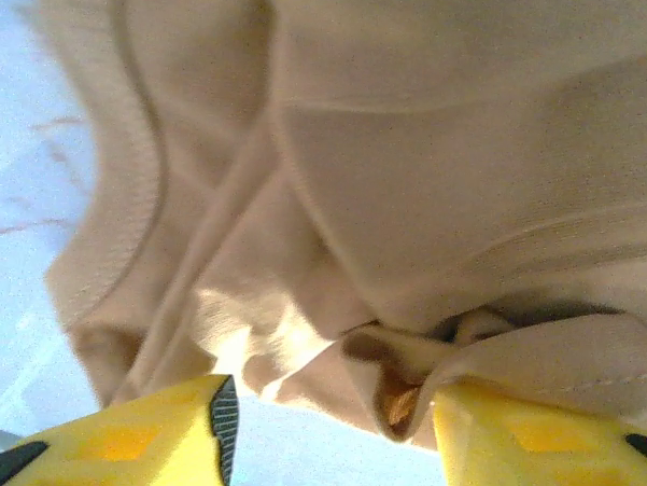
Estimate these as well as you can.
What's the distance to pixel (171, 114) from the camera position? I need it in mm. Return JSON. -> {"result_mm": 73}
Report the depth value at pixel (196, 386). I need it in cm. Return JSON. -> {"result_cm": 8.4}
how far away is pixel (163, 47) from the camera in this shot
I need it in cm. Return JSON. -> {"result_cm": 6.6}
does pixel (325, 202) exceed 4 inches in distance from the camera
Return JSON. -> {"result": false}
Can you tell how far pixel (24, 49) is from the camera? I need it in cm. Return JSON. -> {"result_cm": 7.1}
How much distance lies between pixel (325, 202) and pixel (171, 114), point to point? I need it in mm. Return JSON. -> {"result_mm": 31}
